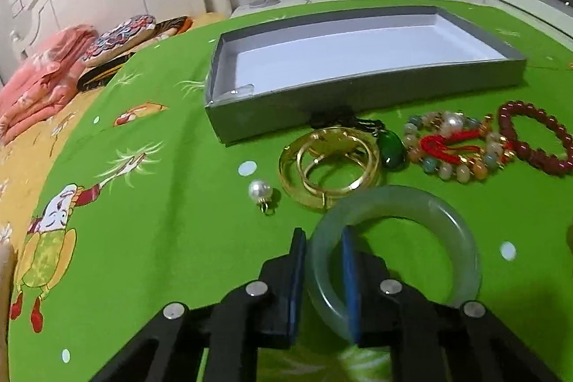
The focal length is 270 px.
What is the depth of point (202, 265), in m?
0.126
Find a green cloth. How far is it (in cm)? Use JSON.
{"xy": [176, 229], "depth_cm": 14.0}
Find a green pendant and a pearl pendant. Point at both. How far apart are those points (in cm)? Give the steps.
Green pendant: at (392, 151), depth ≈ 16.3 cm
Pearl pendant: at (259, 189), depth ≈ 14.5 cm
Difference in the image plane ≈ 7.9 cm
Depth difference = 16.3 - 14.5 = 1.8 cm
Distance = √(difference in the image plane² + depth difference²) = √(7.9² + 1.8²) = 8.1 cm
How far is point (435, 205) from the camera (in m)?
0.128
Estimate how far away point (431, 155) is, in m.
0.153
